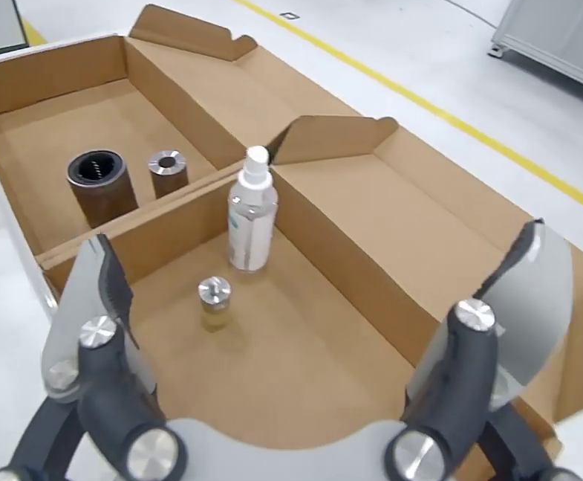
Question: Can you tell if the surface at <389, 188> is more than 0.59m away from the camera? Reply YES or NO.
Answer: NO

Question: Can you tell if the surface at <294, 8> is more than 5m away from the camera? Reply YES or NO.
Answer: NO

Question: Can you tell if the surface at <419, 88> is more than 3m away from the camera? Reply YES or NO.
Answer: NO

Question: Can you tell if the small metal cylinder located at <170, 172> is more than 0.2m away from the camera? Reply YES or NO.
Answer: YES

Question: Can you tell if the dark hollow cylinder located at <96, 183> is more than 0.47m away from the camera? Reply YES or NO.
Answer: NO

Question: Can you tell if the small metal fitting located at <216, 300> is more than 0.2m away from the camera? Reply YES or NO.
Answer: YES

